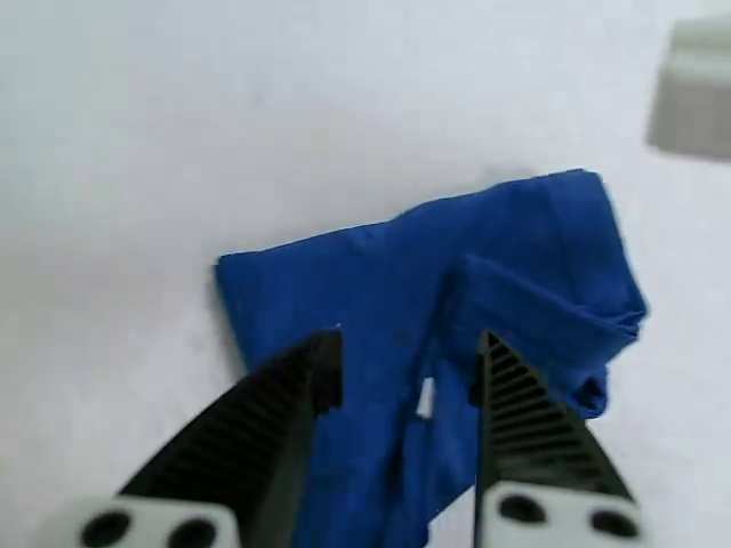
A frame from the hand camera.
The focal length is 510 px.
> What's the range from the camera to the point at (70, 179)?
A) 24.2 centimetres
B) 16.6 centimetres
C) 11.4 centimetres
A) 24.2 centimetres
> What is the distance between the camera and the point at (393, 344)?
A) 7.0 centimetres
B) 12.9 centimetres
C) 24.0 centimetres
C) 24.0 centimetres
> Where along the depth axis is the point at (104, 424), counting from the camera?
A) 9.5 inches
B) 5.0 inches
A) 9.5 inches
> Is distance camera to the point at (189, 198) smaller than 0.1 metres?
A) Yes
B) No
B) No
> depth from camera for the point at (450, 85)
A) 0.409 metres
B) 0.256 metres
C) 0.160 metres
B) 0.256 metres
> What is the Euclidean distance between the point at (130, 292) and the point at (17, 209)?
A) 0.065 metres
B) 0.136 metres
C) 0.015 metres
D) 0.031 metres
A) 0.065 metres
